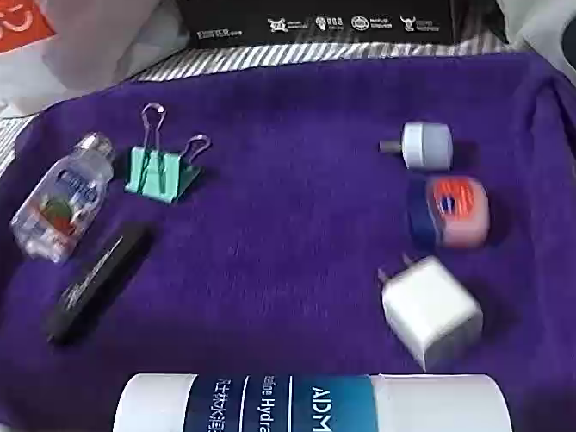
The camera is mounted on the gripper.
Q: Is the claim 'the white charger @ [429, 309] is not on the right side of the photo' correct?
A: No.
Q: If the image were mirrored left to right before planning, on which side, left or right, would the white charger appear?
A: Left.
